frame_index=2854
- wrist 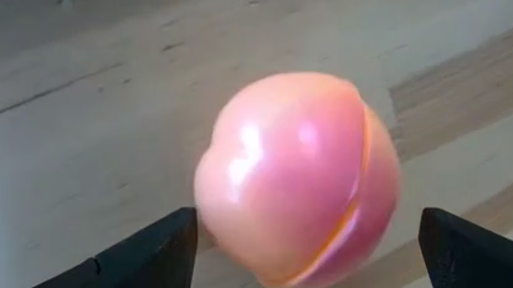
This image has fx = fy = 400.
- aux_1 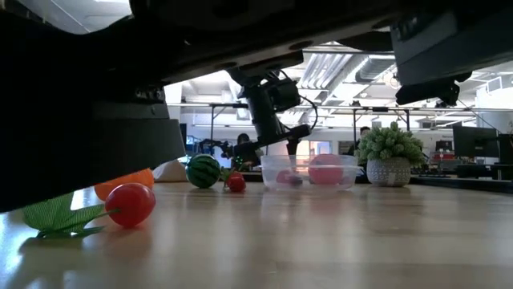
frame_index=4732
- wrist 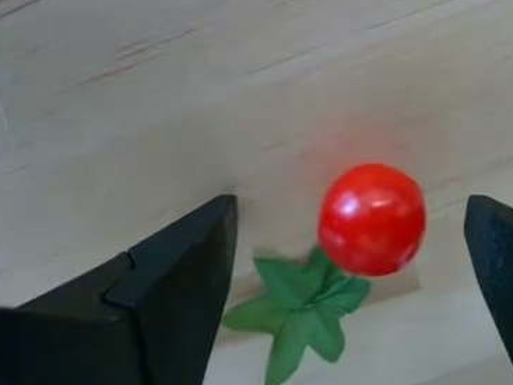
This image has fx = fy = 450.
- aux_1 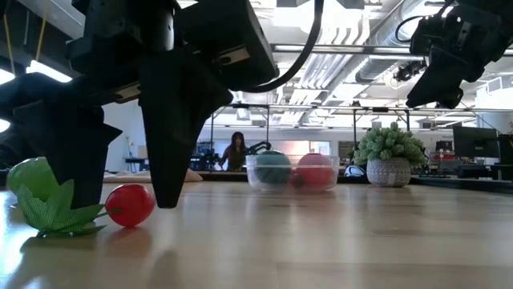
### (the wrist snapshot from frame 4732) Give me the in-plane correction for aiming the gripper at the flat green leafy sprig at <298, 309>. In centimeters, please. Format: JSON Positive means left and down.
{"left_cm": 1.6, "down_cm": 3.1}

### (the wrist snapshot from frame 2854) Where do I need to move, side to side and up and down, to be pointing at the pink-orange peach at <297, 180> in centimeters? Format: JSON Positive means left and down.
{"left_cm": 0.6, "down_cm": -1.8}

